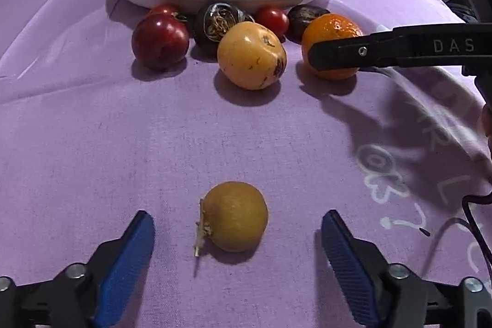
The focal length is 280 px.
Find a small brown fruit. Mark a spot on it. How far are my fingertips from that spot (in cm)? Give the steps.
Where the fingertips would meet: pixel (238, 213), depth ≈ 13.1 cm
Small brown fruit: pixel (234, 216), depth ≈ 10.2 cm
Ahead = object depth - fingertip depth = 10.2 - 13.1 = -2.9 cm
Right of the fingertips ≈ -0.1 cm
Down from the fingertips ≈ -0.6 cm
Straight-line distance = sqrt(ahead^2 + right^2 + down^2) = sqrt((-2.9)^2 + (-0.1)^2 + (-0.6)^2) = 3.0 cm
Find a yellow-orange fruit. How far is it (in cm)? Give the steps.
Position in the image: (251, 55)
Opposite edges: (223, 37), (280, 76)
Size in pixels = sqrt((280 - 223)^2 + (76 - 37)^2) = 69 px
Real size ≈ 4.1 cm
Distance = focal length * real size / size in pixels = 280 * 4.1 / 69 = 16.6 cm
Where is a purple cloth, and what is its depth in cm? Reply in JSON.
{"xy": [53, 150], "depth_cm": 14.3}
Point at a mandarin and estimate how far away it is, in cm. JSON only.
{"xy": [331, 35], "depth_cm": 17.1}
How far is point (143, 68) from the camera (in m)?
0.193
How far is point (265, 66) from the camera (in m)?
0.157
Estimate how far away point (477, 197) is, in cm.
13.3
